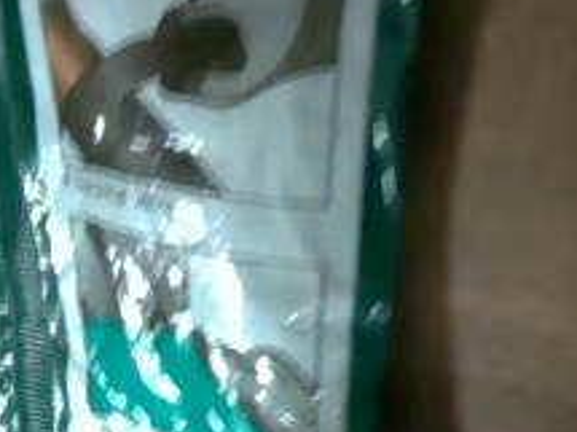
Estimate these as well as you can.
What distance is the point at (89, 114) from the camera at?
152mm

Checking: how far is the point at (344, 124) from my camera right now?
134mm

Need depth of the point at (425, 245) from the camera.
143mm

